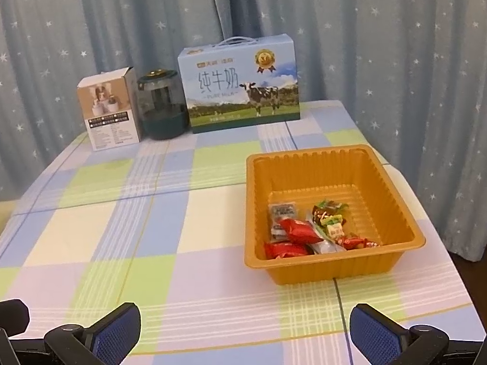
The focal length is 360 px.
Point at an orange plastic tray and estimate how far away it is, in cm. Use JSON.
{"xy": [348, 174], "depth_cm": 61.0}
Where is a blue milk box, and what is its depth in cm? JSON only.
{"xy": [242, 81], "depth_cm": 81.7}
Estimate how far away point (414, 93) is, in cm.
106.2
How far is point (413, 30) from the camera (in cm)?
92.2
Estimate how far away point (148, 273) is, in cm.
50.8
